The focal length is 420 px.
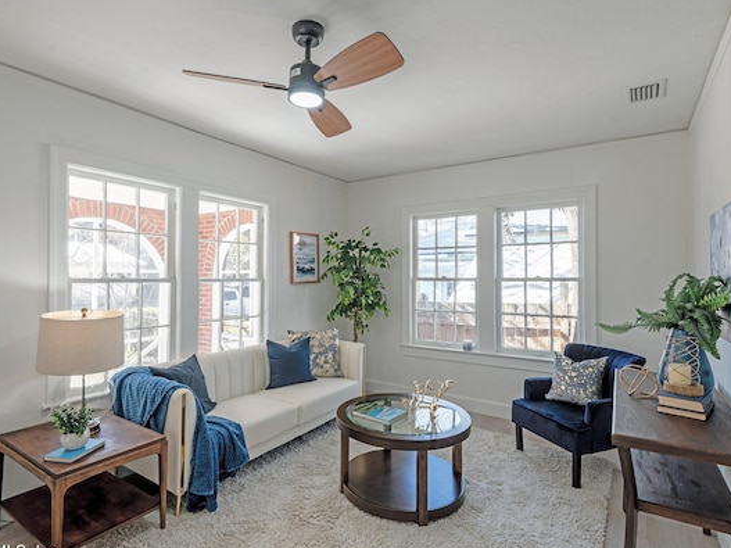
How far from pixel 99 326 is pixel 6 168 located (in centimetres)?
113

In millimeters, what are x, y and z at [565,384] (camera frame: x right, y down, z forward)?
(1543, 862, 3326)

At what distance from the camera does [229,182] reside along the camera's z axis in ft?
12.7

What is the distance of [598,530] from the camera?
240 cm

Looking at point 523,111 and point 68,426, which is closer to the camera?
point 68,426

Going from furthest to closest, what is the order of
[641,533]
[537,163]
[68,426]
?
1. [537,163]
2. [641,533]
3. [68,426]

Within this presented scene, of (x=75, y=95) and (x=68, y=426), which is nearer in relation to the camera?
(x=68, y=426)

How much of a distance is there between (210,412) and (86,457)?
100 centimetres

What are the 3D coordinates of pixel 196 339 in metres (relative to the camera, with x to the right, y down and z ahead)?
(-1.46, 0.56, 3.58)

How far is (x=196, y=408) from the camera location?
250 centimetres

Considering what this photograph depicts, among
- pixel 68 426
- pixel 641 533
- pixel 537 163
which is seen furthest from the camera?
pixel 537 163

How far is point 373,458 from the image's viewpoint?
3148 mm

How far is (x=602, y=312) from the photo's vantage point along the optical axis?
3.93 metres

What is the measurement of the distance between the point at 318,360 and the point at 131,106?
2.63 meters

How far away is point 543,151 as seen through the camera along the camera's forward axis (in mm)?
4202

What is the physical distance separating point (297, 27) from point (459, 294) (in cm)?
330

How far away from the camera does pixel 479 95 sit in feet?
9.65

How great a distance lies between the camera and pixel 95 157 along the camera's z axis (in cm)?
286

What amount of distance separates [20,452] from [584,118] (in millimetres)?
4284

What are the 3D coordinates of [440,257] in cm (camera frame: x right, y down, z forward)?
(84, -19, 485)

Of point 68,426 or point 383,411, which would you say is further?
point 383,411

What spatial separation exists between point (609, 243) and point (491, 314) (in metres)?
1.25

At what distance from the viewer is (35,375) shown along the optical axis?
2546 millimetres
